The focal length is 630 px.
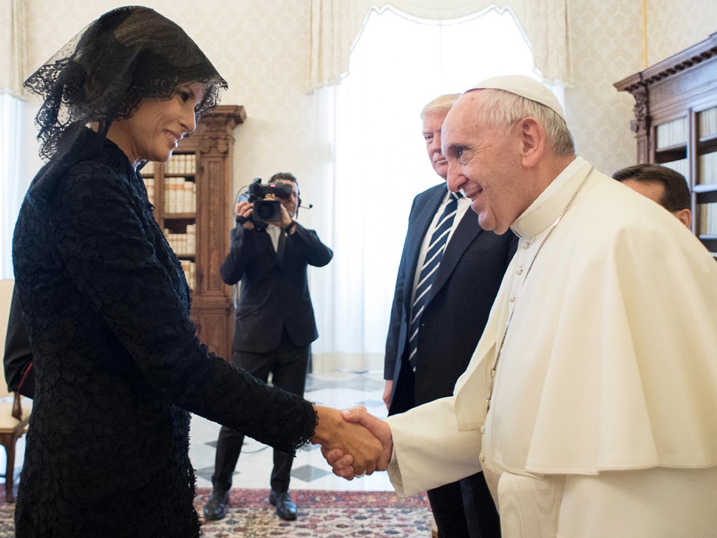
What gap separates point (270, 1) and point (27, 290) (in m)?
6.74

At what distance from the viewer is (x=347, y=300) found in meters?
7.03

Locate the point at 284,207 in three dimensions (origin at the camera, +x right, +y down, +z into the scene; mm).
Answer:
(-404, -337, 3410)

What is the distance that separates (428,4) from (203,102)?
20.1 ft

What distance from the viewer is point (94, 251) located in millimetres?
1047

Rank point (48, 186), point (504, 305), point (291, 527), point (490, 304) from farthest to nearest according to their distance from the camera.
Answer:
point (291, 527)
point (490, 304)
point (504, 305)
point (48, 186)

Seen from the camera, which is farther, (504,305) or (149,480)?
(504,305)

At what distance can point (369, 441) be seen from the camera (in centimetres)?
160

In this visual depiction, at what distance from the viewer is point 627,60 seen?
6.98m

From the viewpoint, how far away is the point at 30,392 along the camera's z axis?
4.96 ft

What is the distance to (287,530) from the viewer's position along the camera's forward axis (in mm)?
2920

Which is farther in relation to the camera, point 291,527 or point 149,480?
point 291,527

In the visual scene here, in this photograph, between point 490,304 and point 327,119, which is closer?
point 490,304

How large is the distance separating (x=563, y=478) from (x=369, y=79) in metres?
6.35

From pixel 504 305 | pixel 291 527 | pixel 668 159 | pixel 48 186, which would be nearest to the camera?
pixel 48 186

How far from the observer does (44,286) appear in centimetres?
109

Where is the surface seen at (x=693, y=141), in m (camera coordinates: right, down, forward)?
(2.91, -1.10, 5.45)

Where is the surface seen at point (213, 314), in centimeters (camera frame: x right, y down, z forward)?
(-152, 48, 653)

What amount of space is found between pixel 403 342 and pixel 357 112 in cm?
507

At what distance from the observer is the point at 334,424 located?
1.51 meters

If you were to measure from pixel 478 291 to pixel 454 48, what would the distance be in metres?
5.48

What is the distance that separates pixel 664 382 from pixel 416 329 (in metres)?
1.22

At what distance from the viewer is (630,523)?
105 centimetres
